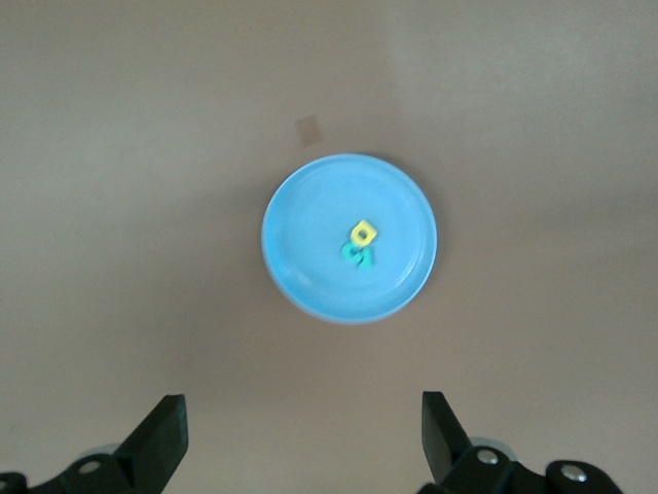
### Depth to point (558, 26), please. Use cm. Leave out the unit.
38.3

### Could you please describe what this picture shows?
A blue plate holding small yellow and teal pieces sits on a beige surface, with two dark gripper fingers at the bottom edge.

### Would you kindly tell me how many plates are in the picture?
There is one plate.

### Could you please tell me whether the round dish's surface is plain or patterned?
Plain, with no pattern

### Guess how far the blue plate at (309, 267) is from the lens. Use cm. Leave out the unit.
48.3

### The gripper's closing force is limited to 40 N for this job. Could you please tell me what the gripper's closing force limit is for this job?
40 N

### Depth ordering question: point (565, 263) in front of point (249, 376) relative to the camera? Yes or no?
Yes.

### Checking: how far is point (350, 74) from my camera right now? Use cm. Leave out the unit.
42.0

